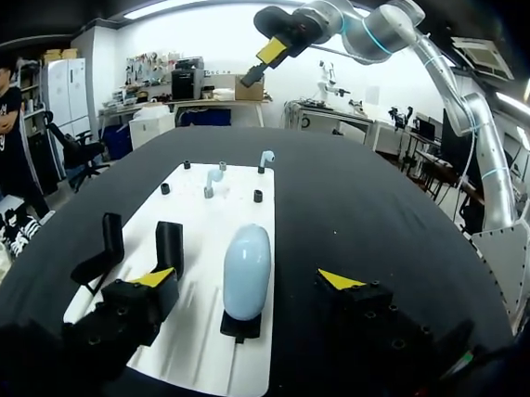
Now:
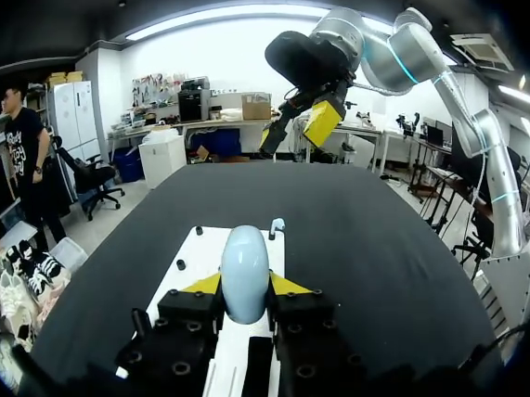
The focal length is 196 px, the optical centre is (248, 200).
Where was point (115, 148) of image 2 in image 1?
[105, 126]
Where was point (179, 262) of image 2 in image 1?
[164, 185]
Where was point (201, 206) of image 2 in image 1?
[190, 152]
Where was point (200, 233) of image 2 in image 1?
[187, 167]
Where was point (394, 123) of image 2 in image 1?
[387, 115]
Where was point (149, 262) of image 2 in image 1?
[132, 193]
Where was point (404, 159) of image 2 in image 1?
[394, 151]
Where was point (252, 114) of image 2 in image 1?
[245, 95]
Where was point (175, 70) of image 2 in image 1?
[171, 49]
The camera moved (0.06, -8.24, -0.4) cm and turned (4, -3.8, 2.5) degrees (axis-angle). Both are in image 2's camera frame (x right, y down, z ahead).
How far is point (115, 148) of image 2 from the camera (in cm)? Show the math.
In image 1: (105, 126)
Lens distortion: too large to triangulate
Estimated depth ≈ 287.1 cm
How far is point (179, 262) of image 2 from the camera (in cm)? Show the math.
In image 1: (164, 185)
Lens distortion: too large to triangulate
Estimated depth ≈ 24.8 cm
